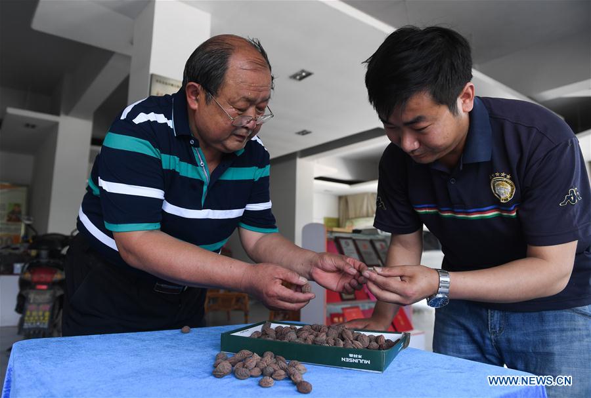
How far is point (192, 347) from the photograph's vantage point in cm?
104

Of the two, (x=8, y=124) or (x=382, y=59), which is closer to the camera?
(x=382, y=59)

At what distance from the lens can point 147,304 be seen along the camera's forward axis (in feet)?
4.25

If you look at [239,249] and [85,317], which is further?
[239,249]

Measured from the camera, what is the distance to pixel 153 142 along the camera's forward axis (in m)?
1.17

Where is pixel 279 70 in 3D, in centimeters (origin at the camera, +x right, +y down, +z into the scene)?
(-17, -136, 446)

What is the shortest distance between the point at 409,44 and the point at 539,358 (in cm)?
90

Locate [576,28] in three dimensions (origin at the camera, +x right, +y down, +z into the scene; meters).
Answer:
(3.23, -1.96, 4.86)

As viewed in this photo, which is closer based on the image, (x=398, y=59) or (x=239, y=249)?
(x=398, y=59)

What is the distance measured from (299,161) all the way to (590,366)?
7637 mm

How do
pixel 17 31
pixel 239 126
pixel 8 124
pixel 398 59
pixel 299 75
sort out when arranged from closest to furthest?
pixel 398 59, pixel 239 126, pixel 299 75, pixel 17 31, pixel 8 124

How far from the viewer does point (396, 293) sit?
106 cm

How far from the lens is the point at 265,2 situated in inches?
127

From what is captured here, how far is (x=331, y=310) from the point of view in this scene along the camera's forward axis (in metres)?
3.42

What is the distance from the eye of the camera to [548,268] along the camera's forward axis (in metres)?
1.03

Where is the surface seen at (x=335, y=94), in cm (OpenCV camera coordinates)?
(49, -128, 515)

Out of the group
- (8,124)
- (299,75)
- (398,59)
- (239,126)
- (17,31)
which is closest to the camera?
(398,59)

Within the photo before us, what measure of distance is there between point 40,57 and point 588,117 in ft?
28.2

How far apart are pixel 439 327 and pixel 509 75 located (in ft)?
17.2

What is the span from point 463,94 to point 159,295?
3.46 ft

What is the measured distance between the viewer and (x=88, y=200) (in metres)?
1.31

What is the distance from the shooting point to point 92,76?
17.5 feet

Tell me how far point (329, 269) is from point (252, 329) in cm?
30
